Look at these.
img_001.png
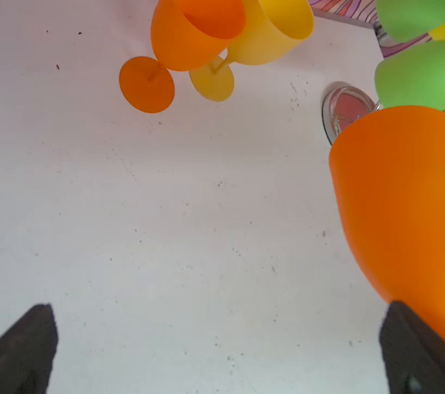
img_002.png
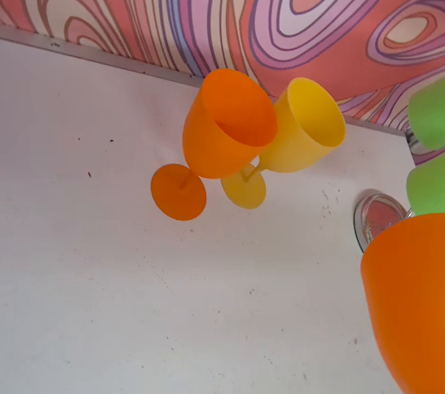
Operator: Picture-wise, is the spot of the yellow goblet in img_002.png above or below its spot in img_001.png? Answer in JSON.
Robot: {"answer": "below"}
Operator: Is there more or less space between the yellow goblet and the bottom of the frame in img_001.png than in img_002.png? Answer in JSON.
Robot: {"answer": "more"}
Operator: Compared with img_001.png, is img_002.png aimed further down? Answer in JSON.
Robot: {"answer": "no"}
